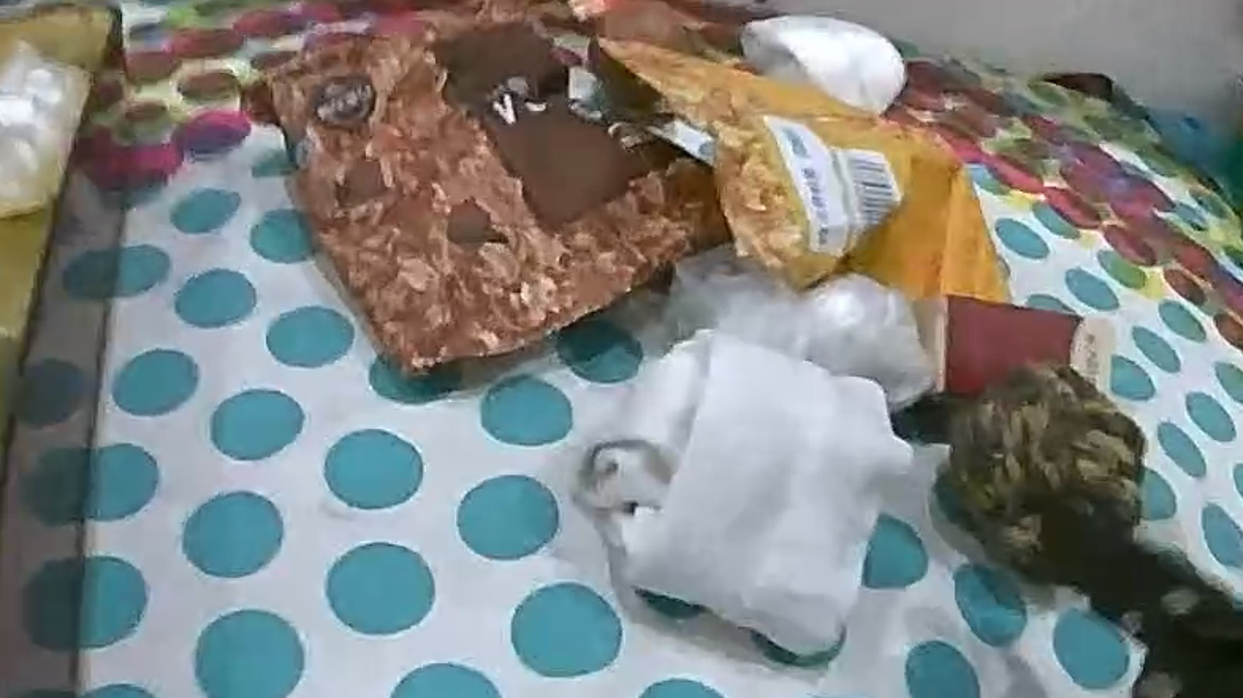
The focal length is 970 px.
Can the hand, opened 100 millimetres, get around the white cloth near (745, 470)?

Yes.

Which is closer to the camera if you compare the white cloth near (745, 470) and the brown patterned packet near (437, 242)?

The white cloth.

